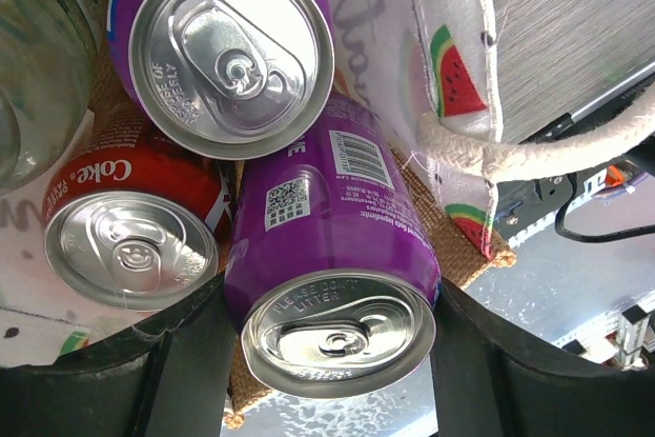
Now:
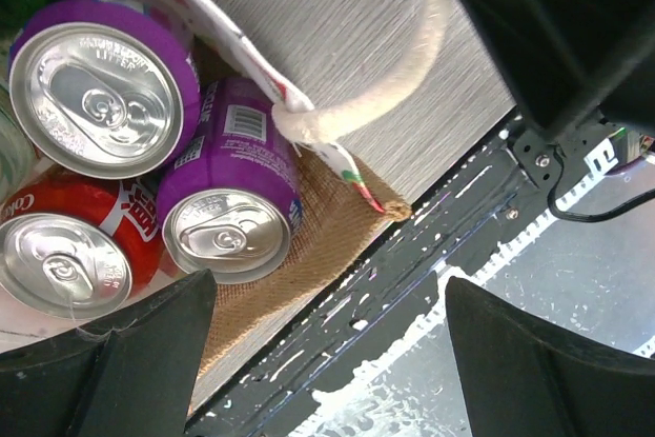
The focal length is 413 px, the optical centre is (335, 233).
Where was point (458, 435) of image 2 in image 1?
[397, 402]
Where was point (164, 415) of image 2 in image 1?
on the gripper
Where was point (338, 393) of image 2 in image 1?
hidden
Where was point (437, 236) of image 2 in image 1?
hidden
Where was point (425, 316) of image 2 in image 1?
hidden
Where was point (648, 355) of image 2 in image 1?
[560, 346]
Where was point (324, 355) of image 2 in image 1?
hidden
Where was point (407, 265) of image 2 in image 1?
hidden
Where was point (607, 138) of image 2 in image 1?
[606, 167]
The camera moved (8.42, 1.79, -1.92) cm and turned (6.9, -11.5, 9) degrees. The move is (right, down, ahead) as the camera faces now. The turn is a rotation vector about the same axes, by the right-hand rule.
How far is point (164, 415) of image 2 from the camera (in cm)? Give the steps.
Match in image 1: it moves with the camera, so can't triangulate
Depth: about 10.6 cm
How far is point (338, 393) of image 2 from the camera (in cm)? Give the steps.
Match in image 1: hidden, so can't triangulate
Depth: about 44.8 cm
